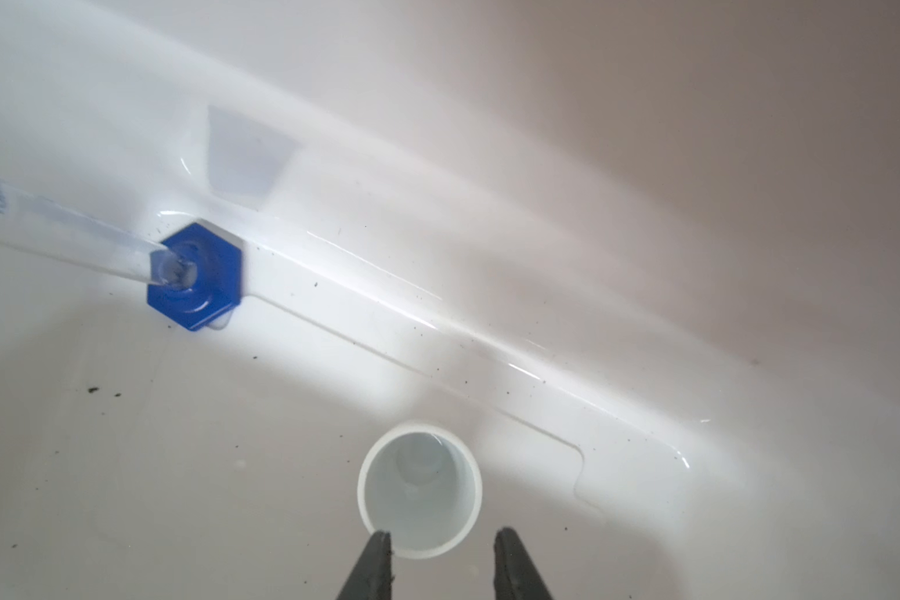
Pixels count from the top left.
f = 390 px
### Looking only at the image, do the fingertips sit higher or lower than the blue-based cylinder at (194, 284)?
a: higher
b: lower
b

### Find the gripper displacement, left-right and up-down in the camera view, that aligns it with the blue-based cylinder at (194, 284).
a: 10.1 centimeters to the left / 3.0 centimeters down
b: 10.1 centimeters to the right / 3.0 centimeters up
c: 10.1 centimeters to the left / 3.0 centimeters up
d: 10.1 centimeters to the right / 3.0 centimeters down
c

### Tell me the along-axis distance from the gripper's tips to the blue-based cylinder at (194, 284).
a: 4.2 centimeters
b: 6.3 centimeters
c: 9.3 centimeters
c

